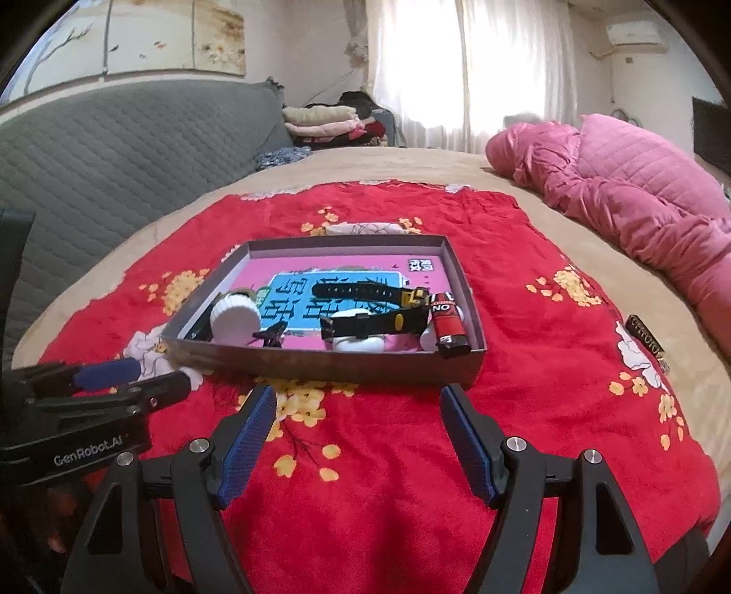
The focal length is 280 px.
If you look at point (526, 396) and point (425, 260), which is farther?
point (425, 260)

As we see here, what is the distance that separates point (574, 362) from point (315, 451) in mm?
250

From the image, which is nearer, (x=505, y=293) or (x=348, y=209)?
(x=505, y=293)

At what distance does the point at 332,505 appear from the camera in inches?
5.80

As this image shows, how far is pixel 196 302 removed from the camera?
296 millimetres

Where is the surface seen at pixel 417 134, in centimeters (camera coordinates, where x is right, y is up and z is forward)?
(56.4, 177.7, 235.0)

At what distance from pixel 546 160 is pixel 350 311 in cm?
85.8

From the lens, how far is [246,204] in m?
0.671

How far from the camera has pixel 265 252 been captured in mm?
412

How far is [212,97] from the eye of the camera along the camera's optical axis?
0.892 meters

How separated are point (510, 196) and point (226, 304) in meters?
0.678

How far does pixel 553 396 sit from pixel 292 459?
214mm

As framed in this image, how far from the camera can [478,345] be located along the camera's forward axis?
0.701 ft

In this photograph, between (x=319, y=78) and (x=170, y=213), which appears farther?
(x=319, y=78)

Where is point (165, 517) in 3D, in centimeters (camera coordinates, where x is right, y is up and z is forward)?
(-13.8, -14.4, 12.3)

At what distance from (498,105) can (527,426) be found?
2.986m

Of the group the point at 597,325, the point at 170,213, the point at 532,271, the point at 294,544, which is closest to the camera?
the point at 294,544

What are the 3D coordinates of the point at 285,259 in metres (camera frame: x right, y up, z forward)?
(-0.112, 0.081, 0.405)

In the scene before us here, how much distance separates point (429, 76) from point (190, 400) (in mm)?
2955

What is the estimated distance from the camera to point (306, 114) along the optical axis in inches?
62.30

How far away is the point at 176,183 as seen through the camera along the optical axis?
79.1 centimetres

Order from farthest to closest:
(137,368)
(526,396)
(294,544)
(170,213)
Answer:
1. (170,213)
2. (526,396)
3. (137,368)
4. (294,544)

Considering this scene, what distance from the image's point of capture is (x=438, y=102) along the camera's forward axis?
2.058 meters
